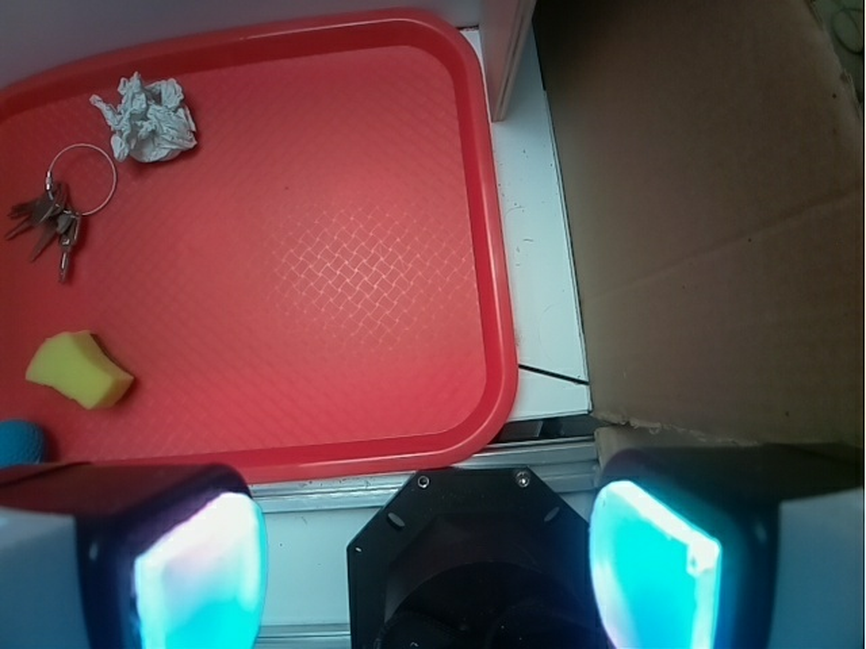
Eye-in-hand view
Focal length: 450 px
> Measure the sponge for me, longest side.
About 6.3 centimetres
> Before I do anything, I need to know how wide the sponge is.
About 4.4 centimetres
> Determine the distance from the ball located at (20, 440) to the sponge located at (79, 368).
About 8.1 centimetres
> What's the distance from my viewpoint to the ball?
About 29.6 centimetres
